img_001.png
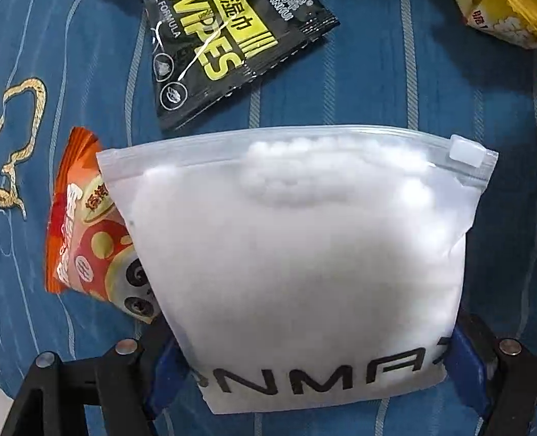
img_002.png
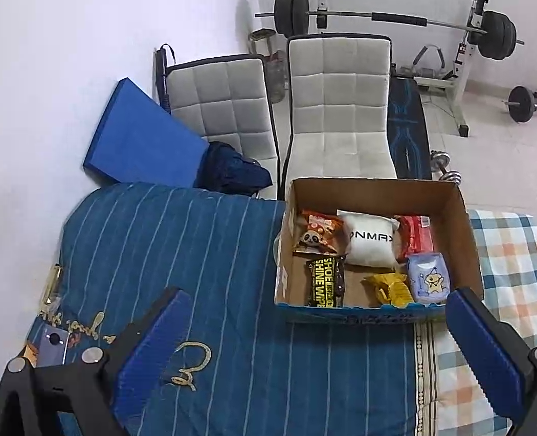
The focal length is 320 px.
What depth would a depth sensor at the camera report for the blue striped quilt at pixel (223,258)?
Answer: 63.6 cm
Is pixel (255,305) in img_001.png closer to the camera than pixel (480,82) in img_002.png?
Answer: yes
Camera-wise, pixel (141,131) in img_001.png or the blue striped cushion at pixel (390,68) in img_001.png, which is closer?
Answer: the blue striped cushion at pixel (390,68) in img_001.png
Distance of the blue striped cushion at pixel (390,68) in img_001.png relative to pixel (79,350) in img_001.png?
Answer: 29.1 cm
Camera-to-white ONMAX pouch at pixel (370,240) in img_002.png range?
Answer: 53.2 cm
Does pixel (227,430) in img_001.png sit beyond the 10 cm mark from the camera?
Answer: yes
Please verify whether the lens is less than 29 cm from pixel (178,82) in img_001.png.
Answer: yes
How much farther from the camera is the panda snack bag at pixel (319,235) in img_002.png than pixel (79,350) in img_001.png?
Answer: 36.7 cm
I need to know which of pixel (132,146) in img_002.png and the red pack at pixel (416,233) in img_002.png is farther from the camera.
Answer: pixel (132,146) in img_002.png
